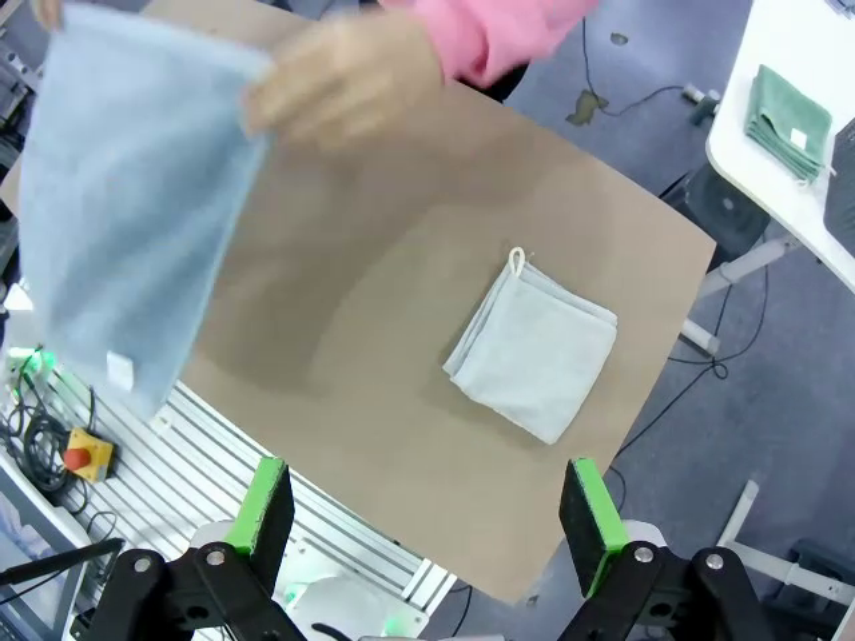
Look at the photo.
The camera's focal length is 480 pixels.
Could you tell me whether the off-white towel at (533, 346) would fit into a gap 30cm wide? (yes/no)
yes
